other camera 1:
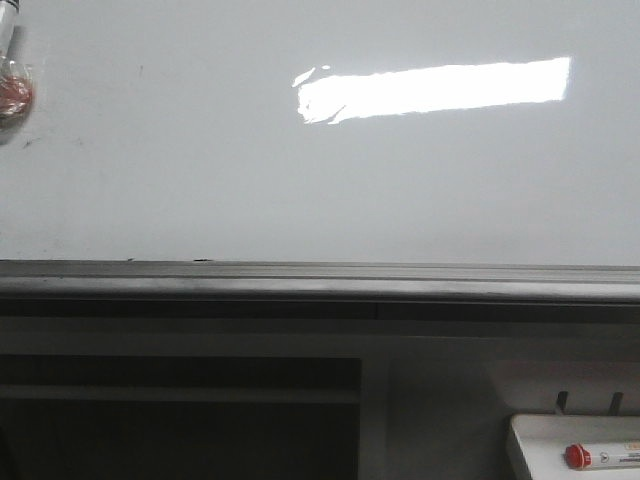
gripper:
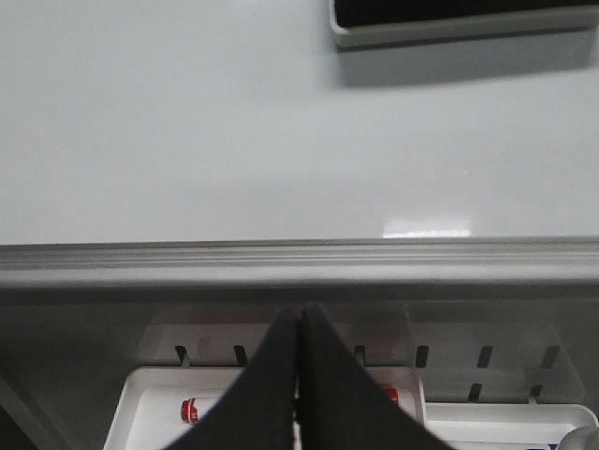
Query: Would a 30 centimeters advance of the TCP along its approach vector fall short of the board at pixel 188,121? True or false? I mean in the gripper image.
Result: False.
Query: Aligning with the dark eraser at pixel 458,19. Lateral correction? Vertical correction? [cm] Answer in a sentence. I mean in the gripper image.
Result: In the plane normal to the approach direction, the tool must move to align with the dark eraser at pixel 458,19 by 6.5 centimeters to the right and 8.0 centimeters up.
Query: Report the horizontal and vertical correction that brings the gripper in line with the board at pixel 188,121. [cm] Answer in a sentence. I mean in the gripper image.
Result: The planar move that aligns the end effector with the board at pixel 188,121 is 5.3 centimeters to the left and 3.7 centimeters up.
